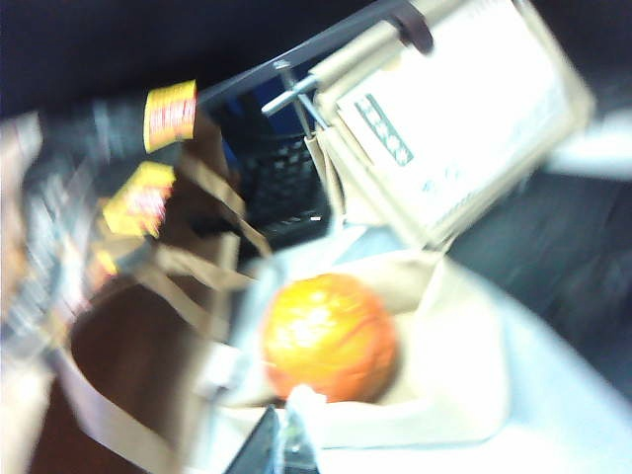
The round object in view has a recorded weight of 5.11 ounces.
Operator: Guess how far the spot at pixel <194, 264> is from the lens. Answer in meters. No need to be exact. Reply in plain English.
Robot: Estimated at 0.34 meters.
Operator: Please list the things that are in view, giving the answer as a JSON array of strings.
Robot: ["round fruit-like object", "open pale container", "beige item with a white panel", "dark basket-like object", "yellow and red labels", "gripper parts"]
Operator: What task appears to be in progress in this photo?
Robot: The gripper appears to be picking up or placing a round item at an open, pale container.
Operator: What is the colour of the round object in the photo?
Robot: The round object is orange.
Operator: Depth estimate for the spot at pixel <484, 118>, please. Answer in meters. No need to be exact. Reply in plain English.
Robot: It's roughly 0.33 meters from the lens.
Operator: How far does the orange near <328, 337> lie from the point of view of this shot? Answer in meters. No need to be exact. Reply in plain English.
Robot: The depth is 0.23 meters.
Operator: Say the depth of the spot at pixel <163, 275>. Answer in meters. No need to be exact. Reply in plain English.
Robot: The depth is 0.32 meters.
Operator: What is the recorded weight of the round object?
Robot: The recorded weight of the round object is 5.11 ounces.
